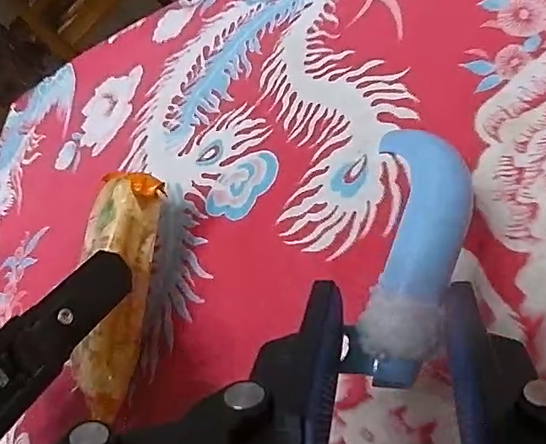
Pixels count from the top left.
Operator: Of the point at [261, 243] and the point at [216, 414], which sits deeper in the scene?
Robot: point at [261, 243]
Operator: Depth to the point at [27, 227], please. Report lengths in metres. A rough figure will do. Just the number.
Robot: 0.33
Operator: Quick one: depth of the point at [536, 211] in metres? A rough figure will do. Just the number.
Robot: 0.15
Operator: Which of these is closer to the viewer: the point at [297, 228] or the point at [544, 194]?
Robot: point at [544, 194]
